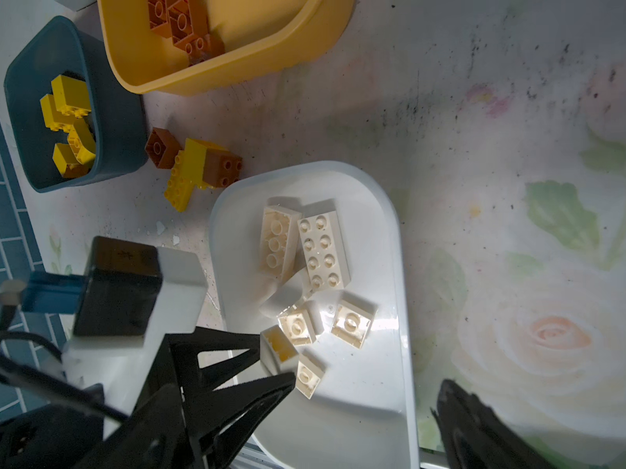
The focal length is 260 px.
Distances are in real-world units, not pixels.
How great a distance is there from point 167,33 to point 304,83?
6.89 inches

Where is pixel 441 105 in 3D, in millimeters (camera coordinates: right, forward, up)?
(92, 198, 87)

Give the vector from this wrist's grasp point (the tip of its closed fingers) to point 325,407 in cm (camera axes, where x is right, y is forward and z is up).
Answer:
(1.7, 18.1, -11.8)

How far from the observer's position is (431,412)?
0.760 ft

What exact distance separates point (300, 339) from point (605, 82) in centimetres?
28.2

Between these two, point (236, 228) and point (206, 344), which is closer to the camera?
point (206, 344)

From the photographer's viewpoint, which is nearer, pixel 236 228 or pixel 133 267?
pixel 133 267

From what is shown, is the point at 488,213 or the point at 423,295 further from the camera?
the point at 423,295

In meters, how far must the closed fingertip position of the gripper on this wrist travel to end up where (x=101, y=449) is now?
0.058

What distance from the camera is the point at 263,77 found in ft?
0.853

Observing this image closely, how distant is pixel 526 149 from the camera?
0.591 feet

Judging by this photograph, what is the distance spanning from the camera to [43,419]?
4.58 inches

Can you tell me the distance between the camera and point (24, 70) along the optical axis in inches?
14.57

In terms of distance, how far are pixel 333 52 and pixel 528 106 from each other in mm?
146

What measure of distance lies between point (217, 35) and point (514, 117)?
272 mm

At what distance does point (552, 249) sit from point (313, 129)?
7.77 inches

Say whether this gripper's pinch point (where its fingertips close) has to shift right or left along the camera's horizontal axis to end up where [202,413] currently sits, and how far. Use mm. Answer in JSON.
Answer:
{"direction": "left", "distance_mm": 55}

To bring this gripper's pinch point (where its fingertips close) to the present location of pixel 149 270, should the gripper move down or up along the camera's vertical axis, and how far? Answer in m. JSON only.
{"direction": "up", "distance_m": 0.041}

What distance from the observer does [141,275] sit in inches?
3.90

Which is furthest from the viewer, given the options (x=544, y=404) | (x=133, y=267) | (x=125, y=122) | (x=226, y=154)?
(x=125, y=122)

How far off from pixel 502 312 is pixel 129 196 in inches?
18.83

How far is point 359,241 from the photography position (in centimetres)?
23.7

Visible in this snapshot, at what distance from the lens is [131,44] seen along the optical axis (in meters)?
0.272

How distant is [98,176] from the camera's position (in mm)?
324

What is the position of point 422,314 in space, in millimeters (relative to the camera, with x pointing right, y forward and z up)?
(92, 224, -64)

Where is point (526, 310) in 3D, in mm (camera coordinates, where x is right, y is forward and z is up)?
(152, 191, -51)

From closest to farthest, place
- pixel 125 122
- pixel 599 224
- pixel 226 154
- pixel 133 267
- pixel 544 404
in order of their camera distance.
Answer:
pixel 133 267 → pixel 599 224 → pixel 544 404 → pixel 226 154 → pixel 125 122
